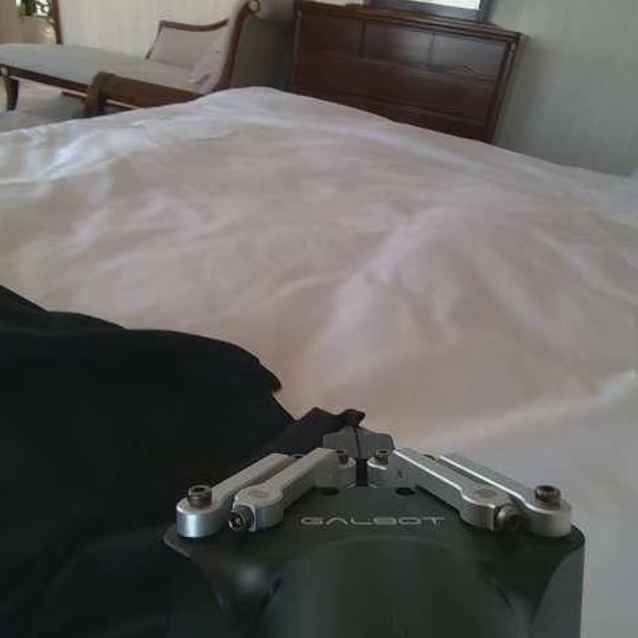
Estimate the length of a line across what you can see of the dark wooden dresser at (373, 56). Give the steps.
True size ≈ 111.8 cm
Edges: (295, 39), (505, 87)
Size in the image = √((505 − 295)² + (87 − 39)²) = 215 px
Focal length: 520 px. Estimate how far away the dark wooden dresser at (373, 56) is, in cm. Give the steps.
Depth = focal length × true size / size in the image = 520 × 111.8 / 215 = 270.4 cm
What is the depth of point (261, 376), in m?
0.334
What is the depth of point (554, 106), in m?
2.829
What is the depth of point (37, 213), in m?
0.519
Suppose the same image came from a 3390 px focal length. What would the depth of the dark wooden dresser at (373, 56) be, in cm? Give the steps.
Depth = focal length × true size / size in the image = 3390 × 111.8 / 215 = 1762.8 cm
